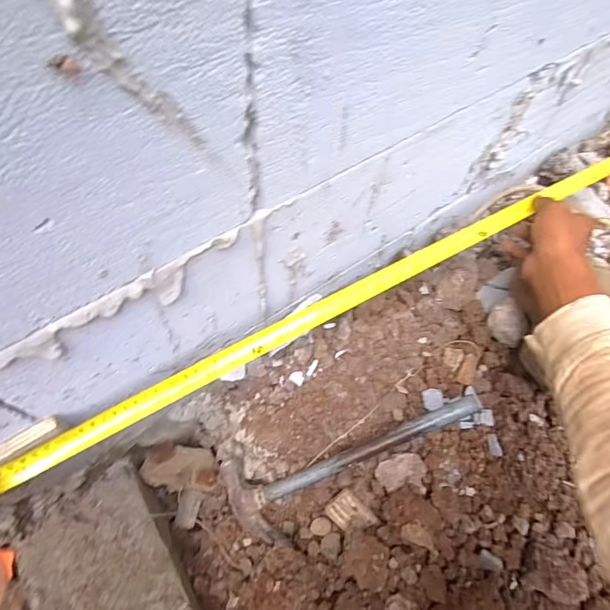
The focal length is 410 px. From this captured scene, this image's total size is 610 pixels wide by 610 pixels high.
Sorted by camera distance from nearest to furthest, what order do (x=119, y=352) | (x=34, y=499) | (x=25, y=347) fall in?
(x=25, y=347)
(x=119, y=352)
(x=34, y=499)

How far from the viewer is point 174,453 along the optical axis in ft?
1.957

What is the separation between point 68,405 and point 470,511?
0.460m

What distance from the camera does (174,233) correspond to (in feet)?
0.914

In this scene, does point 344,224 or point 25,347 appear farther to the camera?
point 344,224

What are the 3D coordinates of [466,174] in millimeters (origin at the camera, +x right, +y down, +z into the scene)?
(217, -177, 555)

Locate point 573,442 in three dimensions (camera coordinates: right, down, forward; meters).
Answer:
(0.216, 0.110, 0.343)

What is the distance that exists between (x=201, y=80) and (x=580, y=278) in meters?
0.406

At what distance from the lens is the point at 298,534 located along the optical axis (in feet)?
1.709

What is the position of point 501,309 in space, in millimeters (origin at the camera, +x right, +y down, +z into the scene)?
(276, 5, 587)

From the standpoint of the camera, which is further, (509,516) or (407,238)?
(407,238)

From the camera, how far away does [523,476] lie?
1.701 ft

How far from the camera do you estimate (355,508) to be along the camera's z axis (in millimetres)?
509

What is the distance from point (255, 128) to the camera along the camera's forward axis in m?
0.254

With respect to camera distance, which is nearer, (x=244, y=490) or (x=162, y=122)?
(x=162, y=122)

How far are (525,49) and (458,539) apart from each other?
0.524m

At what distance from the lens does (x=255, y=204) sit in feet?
1.033

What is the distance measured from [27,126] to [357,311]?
0.451 meters

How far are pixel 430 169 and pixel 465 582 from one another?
0.457 m

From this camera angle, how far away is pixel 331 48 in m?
0.238

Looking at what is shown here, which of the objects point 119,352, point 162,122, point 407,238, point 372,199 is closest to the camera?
point 162,122

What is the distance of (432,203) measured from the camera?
561 millimetres

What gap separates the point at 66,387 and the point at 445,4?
40.5 centimetres
